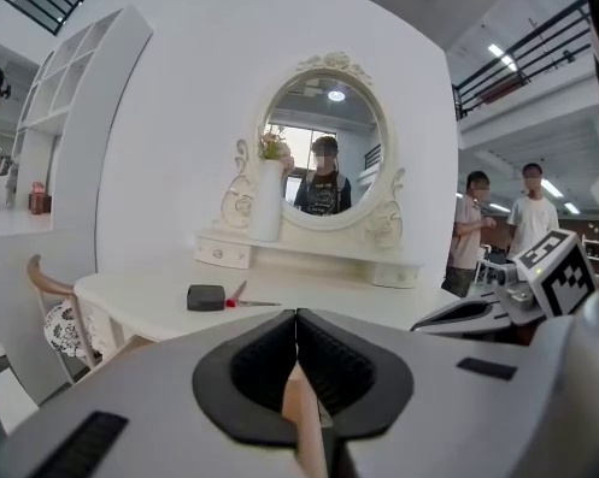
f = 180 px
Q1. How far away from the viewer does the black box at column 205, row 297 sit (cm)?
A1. 28.7 centimeters

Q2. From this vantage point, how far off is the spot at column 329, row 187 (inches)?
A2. 25.2 inches

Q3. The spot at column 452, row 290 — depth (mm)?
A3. 1288 millimeters

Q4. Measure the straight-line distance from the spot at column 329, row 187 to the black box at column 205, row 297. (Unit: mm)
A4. 532 millimeters

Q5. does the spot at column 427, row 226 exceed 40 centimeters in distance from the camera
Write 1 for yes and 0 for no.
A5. 1

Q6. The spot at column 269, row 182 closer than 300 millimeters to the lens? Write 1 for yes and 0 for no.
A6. 0

